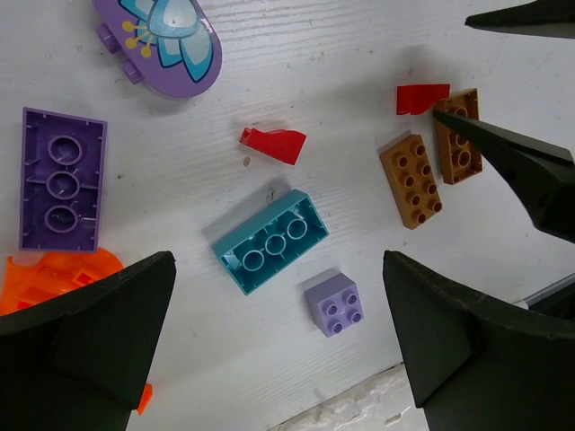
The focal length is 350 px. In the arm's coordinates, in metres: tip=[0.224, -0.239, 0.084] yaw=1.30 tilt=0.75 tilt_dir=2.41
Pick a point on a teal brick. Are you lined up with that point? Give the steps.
Teal brick: at (269, 241)
Where the gripper would land, going straight down: (234, 221)
Error right in the image ≈ 0.018 m
Error up in the image ≈ -0.011 m
Image right, in the arm's axes = (cos(yaw), sin(yaw)) = (cos(1.30), sin(1.30)) = (0.267, 0.964)
Image up, in the arm's axes = (-sin(yaw), cos(yaw)) = (-0.964, 0.267)
Move = error right × image right + error up × image up = 0.018 × (0.267, 0.964) + (-0.011) × (-0.964, 0.267) = (0.015, 0.014) m
Target = tip + move = (0.224, -0.239) + (0.015, 0.014) = (0.239, -0.225) m
Distance to move = √(0.015² + 0.014²) = 0.021 m
Lined up (within 0.02 m)? 0.021 ≥ 0.02, so no
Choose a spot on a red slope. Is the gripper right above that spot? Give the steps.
Red slope: at (274, 144)
Where the gripper would land, going straight down: (234, 221)
Error right in the image ≈ 0.021 m
Error up in the image ≈ 0.046 m
Image right, in the arm's axes = (cos(yaw), sin(yaw)) = (cos(1.30), sin(1.30)) = (0.267, 0.964)
Image up, in the arm's axes = (-sin(yaw), cos(yaw)) = (-0.964, 0.267)
Move = error right × image right + error up × image up = 0.021 × (0.267, 0.964) + 0.046 × (-0.964, 0.267) = (-0.039, 0.033) m
Target = tip + move = (0.224, -0.239) + (-0.039, 0.033) = (0.185, -0.206) m
Distance to move = √((-0.039)² + 0.033²) = 0.051 m
Lined up (within 0.02 m)? 0.051 ≥ 0.02, so no
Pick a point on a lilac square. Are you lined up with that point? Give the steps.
Lilac square: at (334, 305)
Where the gripper would land, going straight down: (234, 221)
Error right in the image ≈ 0.061 m
Error up in the image ≈ -0.061 m
Image right, in the arm's axes = (cos(yaw), sin(yaw)) = (cos(1.30), sin(1.30)) = (0.267, 0.964)
Image up, in the arm's axes = (-sin(yaw), cos(yaw)) = (-0.964, 0.267)
Move = error right × image right + error up × image up = 0.061 × (0.267, 0.964) + (-0.061) × (-0.964, 0.267) = (0.075, 0.043) m
Target = tip + move = (0.224, -0.239) + (0.075, 0.043) = (0.299, -0.196) m
Distance to move = √(0.075² + 0.043²) = 0.086 m
Lined up (within 0.02 m)? 0.086 ≥ 0.02, so no
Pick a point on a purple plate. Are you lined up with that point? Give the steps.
Purple plate: at (61, 180)
Where the gripper would land, going straight down: (234, 221)
Error right in the image ≈ -0.085 m
Error up in the image ≈ 0.033 m
Image right, in the arm's axes = (cos(yaw), sin(yaw)) = (cos(1.30), sin(1.30)) = (0.267, 0.964)
Image up, in the arm's axes = (-sin(yaw), cos(yaw)) = (-0.964, 0.267)
Move = error right × image right + error up × image up = -0.085 × (0.267, 0.964) + 0.033 × (-0.964, 0.267) = (-0.055, -0.073) m
Target = tip + move = (0.224, -0.239) + (-0.055, -0.073) = (0.169, -0.312) m
Distance to move = √((-0.055)² + (-0.073)²) = 0.091 m
Lined up (within 0.02 m)? 0.091 ≥ 0.02, so no
